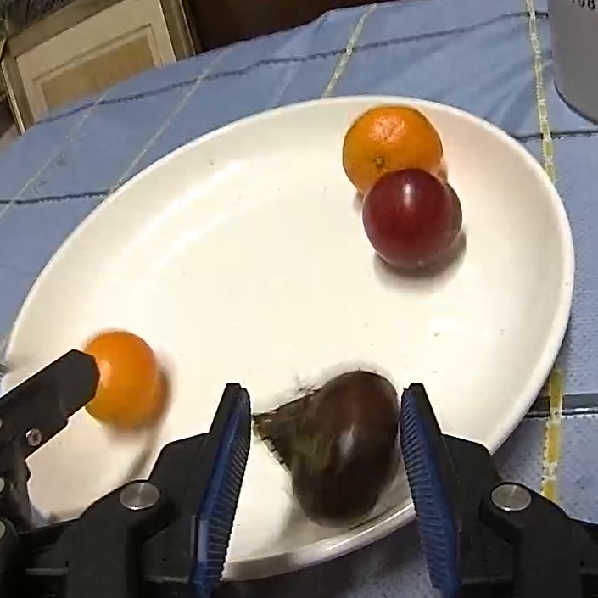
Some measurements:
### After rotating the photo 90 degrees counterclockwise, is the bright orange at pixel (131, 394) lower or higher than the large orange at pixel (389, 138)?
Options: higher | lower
lower

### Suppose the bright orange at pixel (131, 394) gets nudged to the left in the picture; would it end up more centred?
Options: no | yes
no

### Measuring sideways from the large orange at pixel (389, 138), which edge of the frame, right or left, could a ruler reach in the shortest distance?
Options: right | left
right

